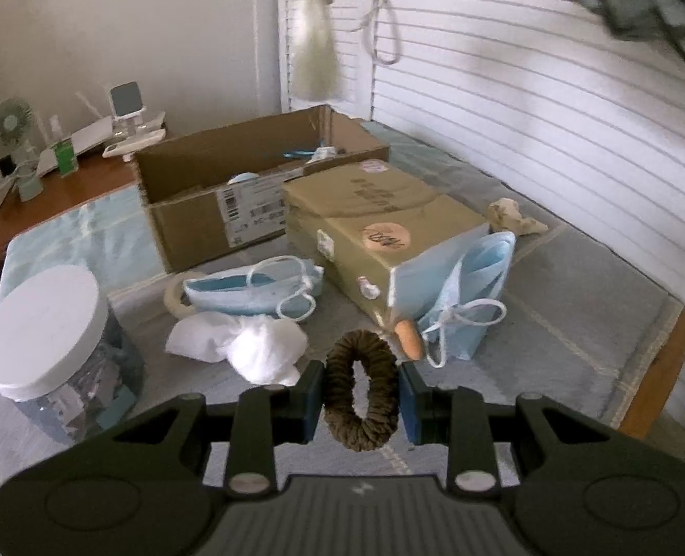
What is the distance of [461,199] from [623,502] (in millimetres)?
354

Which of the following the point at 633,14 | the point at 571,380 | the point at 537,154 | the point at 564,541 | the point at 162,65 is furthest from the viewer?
the point at 162,65

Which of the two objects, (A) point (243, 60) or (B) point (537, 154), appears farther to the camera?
(A) point (243, 60)

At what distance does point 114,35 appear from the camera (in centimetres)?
65.9

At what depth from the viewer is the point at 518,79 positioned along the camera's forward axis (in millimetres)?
359

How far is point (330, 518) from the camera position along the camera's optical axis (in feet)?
0.167

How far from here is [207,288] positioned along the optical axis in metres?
0.224

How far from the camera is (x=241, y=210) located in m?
0.301

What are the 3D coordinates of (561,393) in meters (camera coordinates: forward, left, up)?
(0.209, -0.139, -0.075)

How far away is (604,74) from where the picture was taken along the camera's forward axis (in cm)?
26.7

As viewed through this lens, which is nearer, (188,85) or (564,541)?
(564,541)

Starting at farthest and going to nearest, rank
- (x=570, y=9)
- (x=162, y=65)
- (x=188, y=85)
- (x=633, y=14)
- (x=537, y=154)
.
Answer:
(x=188, y=85) → (x=162, y=65) → (x=537, y=154) → (x=570, y=9) → (x=633, y=14)

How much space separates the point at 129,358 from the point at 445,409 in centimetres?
20.2

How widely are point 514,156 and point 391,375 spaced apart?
380mm

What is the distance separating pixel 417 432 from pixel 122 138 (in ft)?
2.810

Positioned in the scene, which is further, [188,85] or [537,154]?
[188,85]

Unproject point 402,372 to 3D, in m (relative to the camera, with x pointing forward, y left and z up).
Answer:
(0.128, -0.020, -0.032)

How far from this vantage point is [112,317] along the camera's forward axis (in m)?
0.203

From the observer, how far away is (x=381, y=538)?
0.151 feet

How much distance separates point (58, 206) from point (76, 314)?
1.691 feet

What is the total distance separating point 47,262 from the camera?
0.321 metres

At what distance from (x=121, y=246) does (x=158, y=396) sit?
18.8cm

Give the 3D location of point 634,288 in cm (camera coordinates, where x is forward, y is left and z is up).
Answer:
(28.2, -27.0, -0.9)
